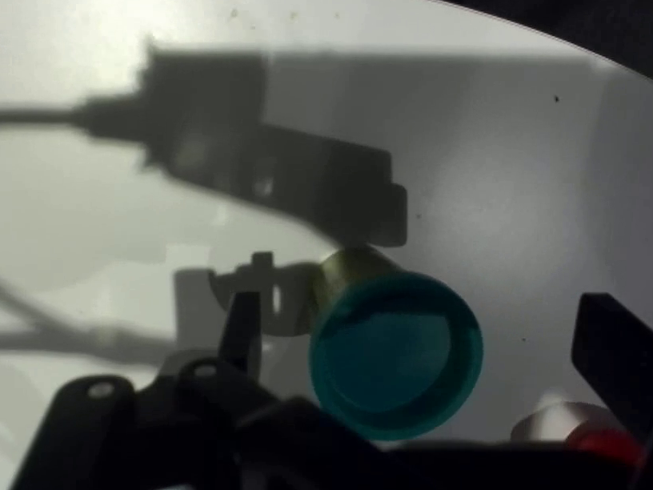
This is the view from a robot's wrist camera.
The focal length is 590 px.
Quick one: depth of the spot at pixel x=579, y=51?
It's 8.3 in away.
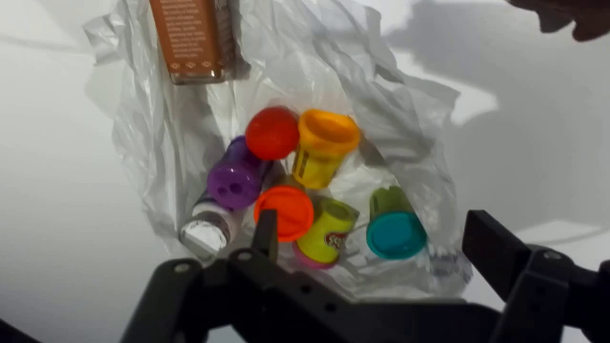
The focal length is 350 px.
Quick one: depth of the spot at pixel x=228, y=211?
It's 12.3 in away.
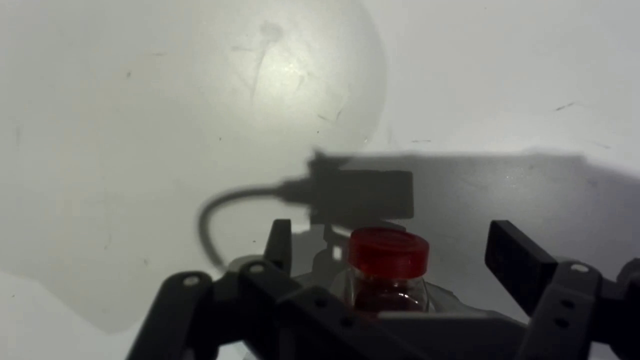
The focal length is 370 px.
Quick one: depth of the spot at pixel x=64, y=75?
It's 8.8 in away.
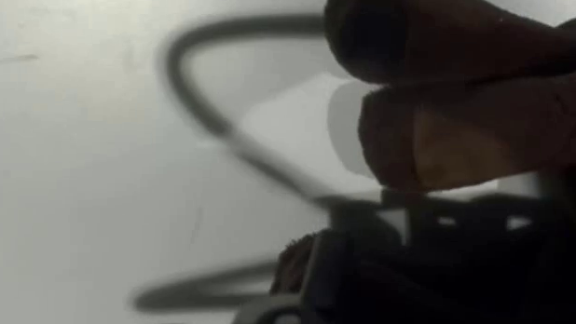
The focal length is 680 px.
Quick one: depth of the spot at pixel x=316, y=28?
It's 7.7 in away.
